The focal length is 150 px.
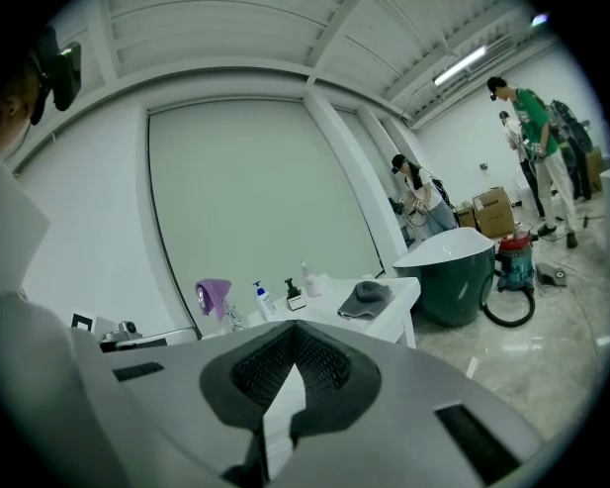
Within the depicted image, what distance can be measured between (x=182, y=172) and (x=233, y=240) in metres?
0.559

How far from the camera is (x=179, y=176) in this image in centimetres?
70.4

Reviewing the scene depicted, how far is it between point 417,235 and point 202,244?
223.4 centimetres

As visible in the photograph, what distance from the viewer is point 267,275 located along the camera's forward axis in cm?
85.8

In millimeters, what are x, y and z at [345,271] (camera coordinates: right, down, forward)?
(317, 215, 1139)

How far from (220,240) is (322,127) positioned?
4.734 ft

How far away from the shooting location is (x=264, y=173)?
96.6cm

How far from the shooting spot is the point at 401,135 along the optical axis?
1.961 meters

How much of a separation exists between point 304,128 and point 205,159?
3.193 ft

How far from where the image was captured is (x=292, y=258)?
94.8 cm

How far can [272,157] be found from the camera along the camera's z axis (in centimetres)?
102.1

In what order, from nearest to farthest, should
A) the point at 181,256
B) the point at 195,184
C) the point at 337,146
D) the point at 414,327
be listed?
the point at 181,256 → the point at 195,184 → the point at 414,327 → the point at 337,146

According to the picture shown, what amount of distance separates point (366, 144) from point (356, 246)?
1.459 m

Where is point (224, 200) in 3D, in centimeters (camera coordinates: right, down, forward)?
(-48.0, -26.4, 81.4)

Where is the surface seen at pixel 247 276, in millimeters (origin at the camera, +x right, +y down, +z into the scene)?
(-325, 186, 804)

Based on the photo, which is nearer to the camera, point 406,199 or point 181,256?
point 181,256

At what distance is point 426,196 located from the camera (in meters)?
1.464

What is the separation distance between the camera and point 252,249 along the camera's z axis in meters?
0.843

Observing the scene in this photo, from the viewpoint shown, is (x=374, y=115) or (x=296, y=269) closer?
(x=296, y=269)

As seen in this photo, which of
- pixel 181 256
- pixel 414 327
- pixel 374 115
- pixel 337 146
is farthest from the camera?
pixel 374 115

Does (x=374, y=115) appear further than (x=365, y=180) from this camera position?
Yes

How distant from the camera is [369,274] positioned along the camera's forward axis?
1.049m

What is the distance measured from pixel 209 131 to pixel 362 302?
1404 mm
